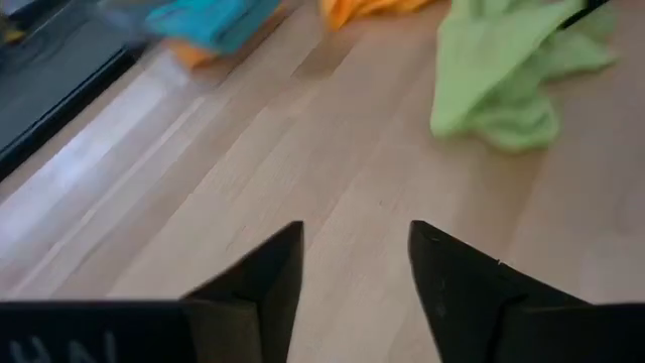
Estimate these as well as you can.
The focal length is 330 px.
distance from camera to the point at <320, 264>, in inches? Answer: Roughly 10.6 inches.
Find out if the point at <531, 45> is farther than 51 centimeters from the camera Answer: No.
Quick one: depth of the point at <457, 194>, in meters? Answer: That's 0.279 meters.
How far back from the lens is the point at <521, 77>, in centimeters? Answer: I'd say 30.3 centimeters.
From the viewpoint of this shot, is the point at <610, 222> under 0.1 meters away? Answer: No.
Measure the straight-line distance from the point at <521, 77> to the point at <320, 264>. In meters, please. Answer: It's about 0.253 meters.
